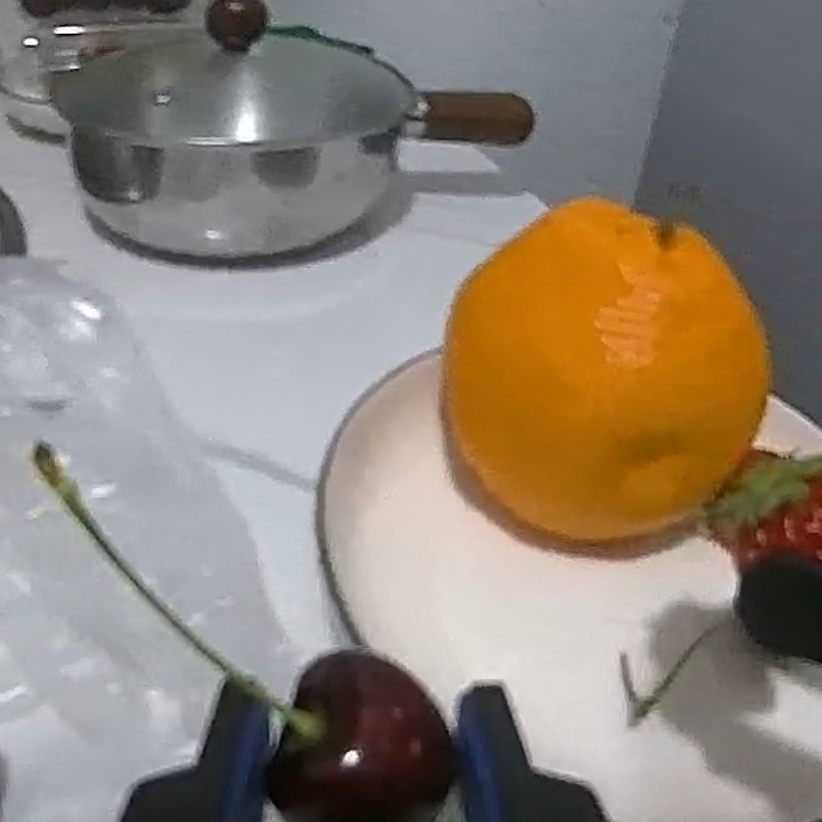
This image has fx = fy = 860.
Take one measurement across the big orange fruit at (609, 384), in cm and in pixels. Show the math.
True size ≈ 8.7 cm
Opposite edges: (504, 244), (701, 506)
Size in pixels = √((701 - 504)² + (506 - 244)²) = 328 px
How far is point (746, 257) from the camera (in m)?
0.50
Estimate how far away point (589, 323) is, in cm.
19.9
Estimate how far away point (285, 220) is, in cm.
34.6
